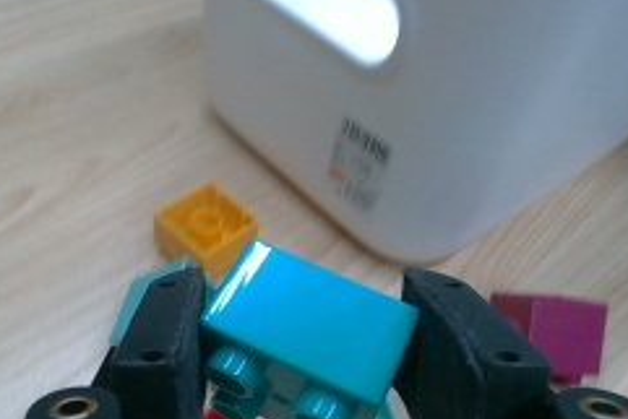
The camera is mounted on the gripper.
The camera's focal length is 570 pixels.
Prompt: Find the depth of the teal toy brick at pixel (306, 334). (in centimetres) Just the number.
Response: 8.9

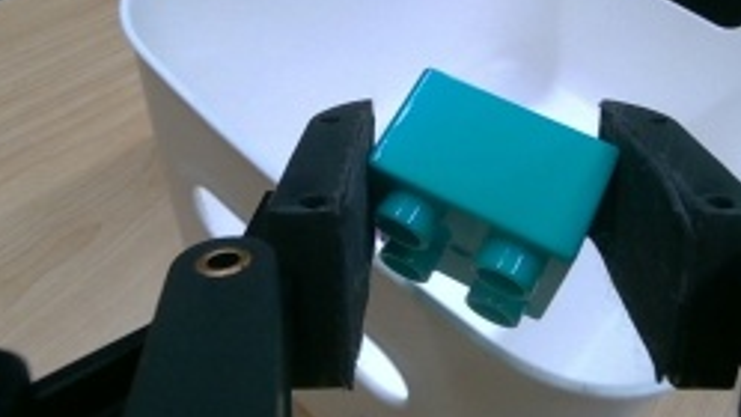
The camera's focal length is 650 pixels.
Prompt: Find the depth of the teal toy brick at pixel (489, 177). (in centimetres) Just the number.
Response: 9.0

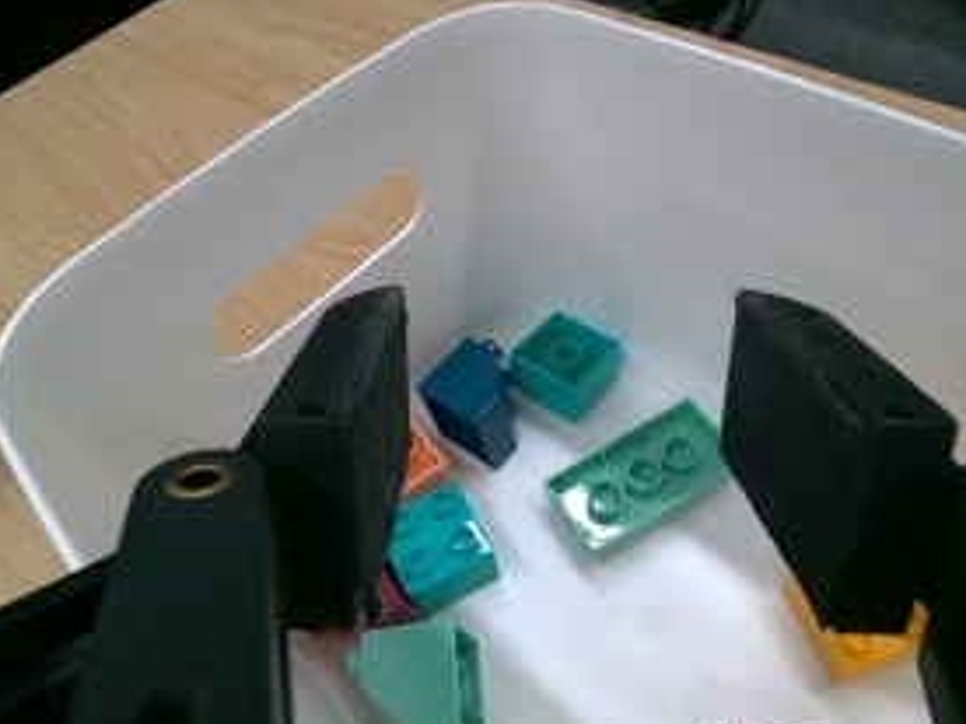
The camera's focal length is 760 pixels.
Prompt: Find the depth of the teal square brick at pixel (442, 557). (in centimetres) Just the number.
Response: 24.9

